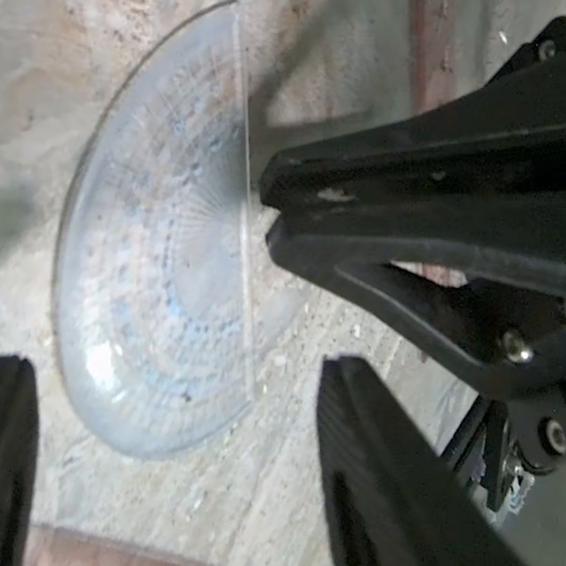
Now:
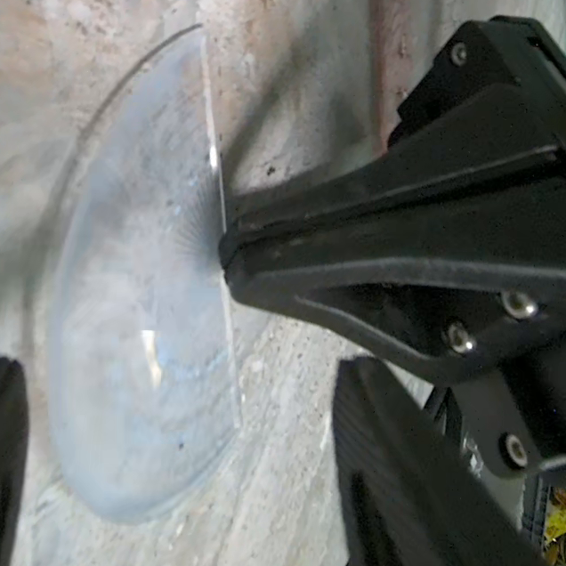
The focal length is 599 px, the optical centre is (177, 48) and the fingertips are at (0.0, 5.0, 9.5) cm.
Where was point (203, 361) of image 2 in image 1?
[219, 325]
